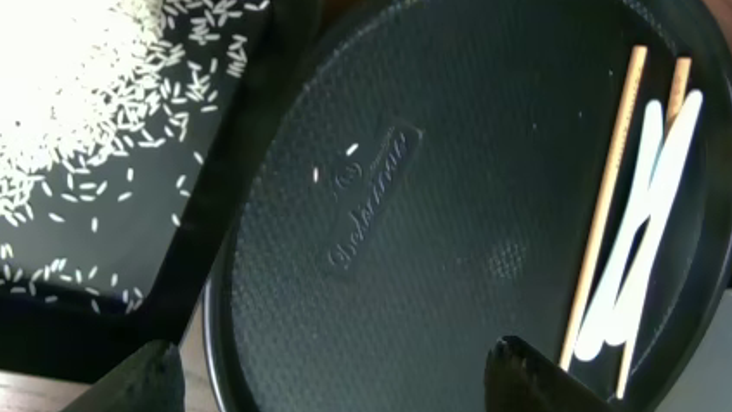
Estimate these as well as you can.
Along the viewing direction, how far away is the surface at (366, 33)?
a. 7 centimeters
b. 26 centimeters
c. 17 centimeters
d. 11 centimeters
b
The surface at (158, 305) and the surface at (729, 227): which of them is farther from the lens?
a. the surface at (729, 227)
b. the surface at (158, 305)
a
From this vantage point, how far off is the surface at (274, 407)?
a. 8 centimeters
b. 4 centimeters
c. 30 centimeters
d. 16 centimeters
c
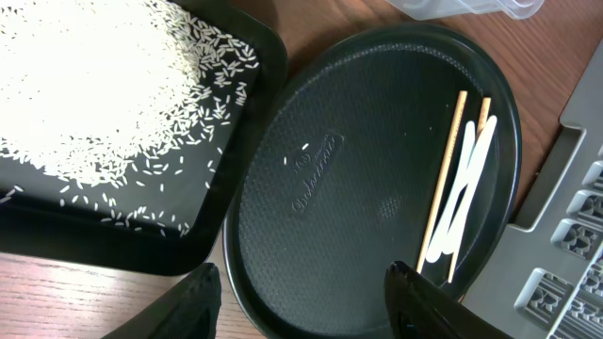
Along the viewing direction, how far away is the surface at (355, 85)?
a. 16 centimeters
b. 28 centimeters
b
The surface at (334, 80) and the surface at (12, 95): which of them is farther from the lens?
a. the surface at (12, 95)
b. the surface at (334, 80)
b
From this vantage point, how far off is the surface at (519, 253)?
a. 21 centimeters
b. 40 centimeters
b
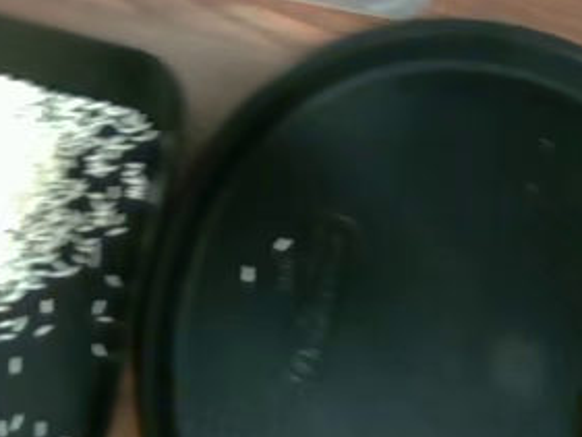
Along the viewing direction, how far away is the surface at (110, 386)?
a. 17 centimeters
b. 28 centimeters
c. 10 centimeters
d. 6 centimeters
b
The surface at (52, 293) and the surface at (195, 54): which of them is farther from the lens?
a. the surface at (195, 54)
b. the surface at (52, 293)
a
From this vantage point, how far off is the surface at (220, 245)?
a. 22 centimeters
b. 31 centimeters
b
